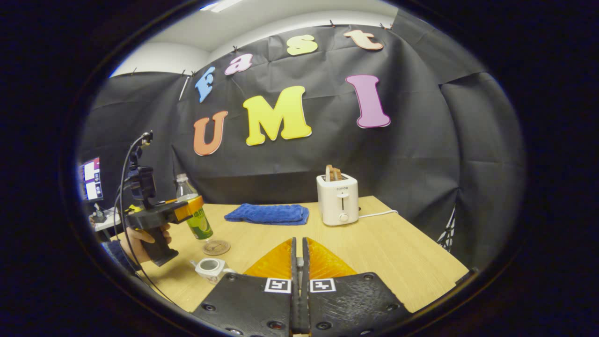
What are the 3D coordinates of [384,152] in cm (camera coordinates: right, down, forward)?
(35.5, -9.1, 56.5)

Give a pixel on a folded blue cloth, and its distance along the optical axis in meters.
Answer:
[266,214], 0.576 meters

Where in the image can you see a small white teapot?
(210, 267)

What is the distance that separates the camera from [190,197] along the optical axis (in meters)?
0.26

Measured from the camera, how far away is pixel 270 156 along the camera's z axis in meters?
0.71

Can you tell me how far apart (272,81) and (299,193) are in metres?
0.71

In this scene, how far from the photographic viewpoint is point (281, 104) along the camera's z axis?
27.17 inches

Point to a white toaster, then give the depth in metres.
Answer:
[338,199], 0.429 metres

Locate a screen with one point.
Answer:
[91,178]

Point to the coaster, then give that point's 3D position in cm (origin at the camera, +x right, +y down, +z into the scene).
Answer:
[216, 246], at (-24.5, 24.8, 33.8)

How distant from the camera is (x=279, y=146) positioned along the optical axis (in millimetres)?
700

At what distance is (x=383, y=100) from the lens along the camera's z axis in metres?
0.51

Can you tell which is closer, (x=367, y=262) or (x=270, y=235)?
(x=367, y=262)

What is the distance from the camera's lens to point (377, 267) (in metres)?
0.21

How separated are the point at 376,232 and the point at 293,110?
66.5 cm

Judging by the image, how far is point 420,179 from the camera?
497 millimetres

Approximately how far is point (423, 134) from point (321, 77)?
0.57 meters

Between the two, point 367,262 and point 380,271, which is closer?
point 380,271

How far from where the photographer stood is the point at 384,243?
0.948 feet

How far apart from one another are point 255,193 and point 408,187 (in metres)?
0.74

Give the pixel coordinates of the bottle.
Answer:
(202, 227)

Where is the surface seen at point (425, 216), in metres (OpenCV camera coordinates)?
(0.564, 0.226, 0.477)

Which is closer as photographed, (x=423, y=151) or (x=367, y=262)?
(x=367, y=262)
